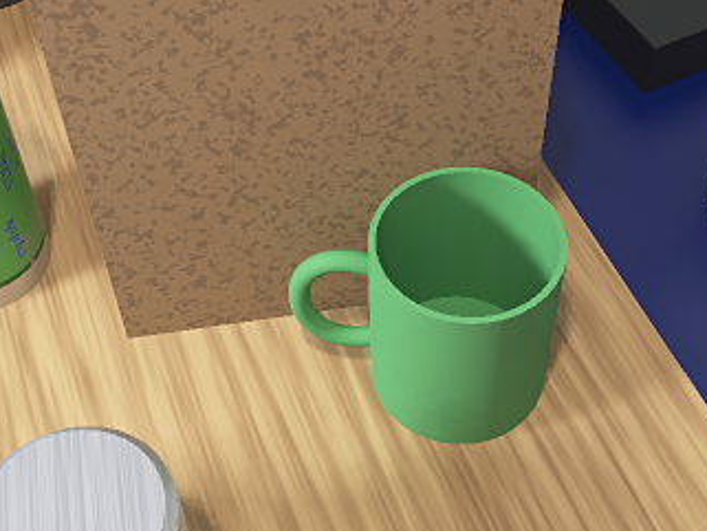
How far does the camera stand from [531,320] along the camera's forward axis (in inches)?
19.60

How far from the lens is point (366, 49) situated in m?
0.47

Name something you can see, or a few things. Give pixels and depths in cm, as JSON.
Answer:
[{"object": "mug", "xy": [459, 269], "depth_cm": 59.1}]

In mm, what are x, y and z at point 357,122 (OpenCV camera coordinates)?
(2, -60, 506)

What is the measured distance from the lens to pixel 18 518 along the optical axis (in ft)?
1.40

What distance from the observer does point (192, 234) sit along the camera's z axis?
1.795 feet

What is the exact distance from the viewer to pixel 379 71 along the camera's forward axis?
1.590 feet

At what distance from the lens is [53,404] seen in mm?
581

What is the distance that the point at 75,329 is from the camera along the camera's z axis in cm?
60.7

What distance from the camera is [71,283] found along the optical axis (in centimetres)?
62.4
